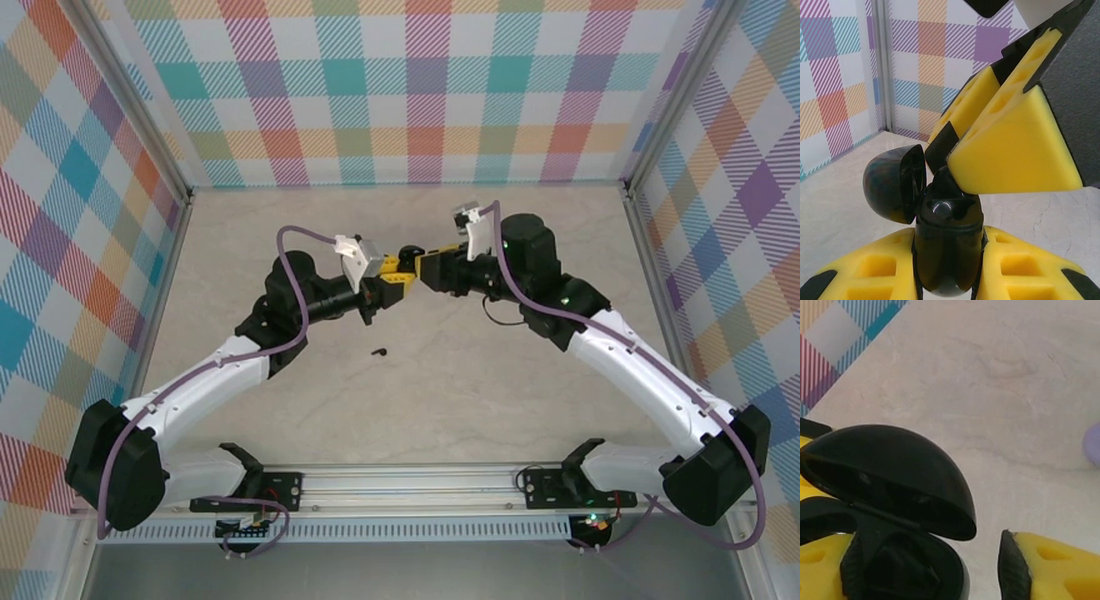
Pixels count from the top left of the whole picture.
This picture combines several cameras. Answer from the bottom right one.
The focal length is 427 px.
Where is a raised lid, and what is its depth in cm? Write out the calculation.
Location: (888, 476)
Endpoints: (813, 441), (973, 503)
Apparent size = sqrt((973 - 813)^2 + (503 - 441)^2) = 172 px
Real size ≈ 4.0 cm
Distance = focal length * real size / apparent size = 427 * 4.0 / 172 = 9.9 cm
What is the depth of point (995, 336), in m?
0.598
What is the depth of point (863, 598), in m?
0.095
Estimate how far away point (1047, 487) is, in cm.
42.6
